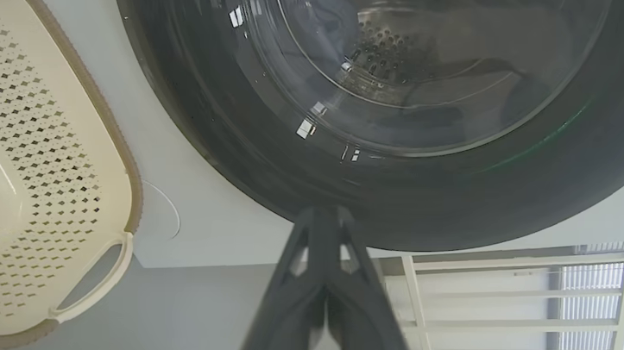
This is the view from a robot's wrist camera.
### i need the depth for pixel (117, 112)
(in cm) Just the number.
44.4

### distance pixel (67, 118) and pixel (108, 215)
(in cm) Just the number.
10.8

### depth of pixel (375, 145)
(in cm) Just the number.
39.4

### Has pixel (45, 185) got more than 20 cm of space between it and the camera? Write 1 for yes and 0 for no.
1

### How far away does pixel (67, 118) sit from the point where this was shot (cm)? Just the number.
42.8

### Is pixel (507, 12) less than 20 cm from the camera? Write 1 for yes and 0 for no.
0

